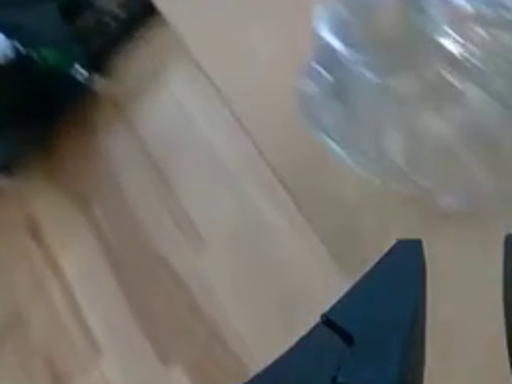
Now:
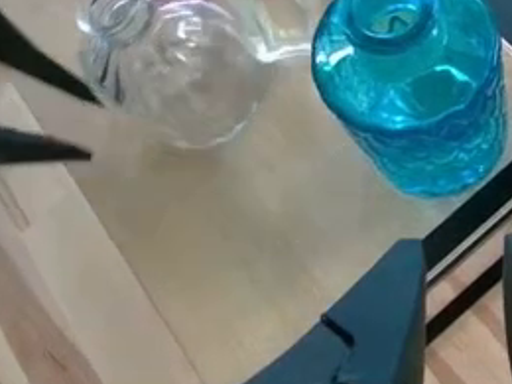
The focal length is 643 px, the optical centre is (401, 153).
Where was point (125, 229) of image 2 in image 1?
hidden
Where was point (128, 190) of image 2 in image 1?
[390, 236]
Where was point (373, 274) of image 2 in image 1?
on the gripper
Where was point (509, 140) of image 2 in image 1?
out of view
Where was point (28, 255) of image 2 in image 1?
[209, 284]
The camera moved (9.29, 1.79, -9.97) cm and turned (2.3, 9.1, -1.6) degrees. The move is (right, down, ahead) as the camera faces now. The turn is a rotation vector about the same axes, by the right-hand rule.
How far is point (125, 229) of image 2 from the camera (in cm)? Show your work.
Match in image 1: hidden, so can't triangulate
Depth by eye ≈ 30.0 cm
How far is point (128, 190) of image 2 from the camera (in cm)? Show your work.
Match in image 1: (390, 236)
Lens distortion: small
Without the rotation = (390, 236) rotated by (-2.3, -9.1, 1.6) degrees = (284, 262)
Parallax in x = 284 - 128 = 156 px
Pixels from centre = 284 - 401 = -117 px
Depth = (focal length · move right - pixels from centre · move ahead) / parallax = (643 · 9.29 - (-117) · (-9.97)) / 156 = (5973.47 - 1166.49) / 156 = 4806.98 / 156 = 30.8 cm
